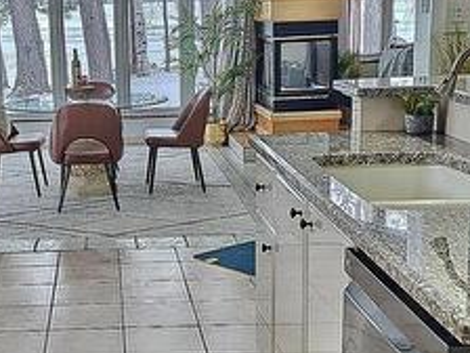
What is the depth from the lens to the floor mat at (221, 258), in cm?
514.5
